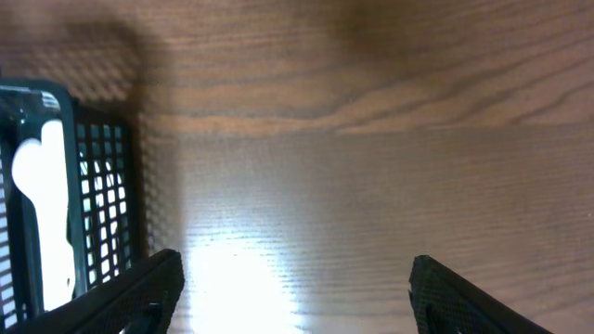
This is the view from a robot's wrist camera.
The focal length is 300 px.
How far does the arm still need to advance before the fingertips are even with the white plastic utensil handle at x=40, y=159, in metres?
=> ~0.159 metres.
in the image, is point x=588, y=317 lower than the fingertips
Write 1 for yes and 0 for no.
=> 1.
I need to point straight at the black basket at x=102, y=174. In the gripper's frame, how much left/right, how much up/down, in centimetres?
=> Left by 13.6 centimetres, down by 2.3 centimetres.
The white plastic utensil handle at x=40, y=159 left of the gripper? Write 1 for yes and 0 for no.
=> 1
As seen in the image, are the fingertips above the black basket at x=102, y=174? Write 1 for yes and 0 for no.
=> 0.
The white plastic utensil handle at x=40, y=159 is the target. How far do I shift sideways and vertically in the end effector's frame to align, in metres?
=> Left by 0.217 metres, down by 0.029 metres.
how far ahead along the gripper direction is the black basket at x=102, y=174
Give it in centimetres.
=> ~11.7 centimetres.
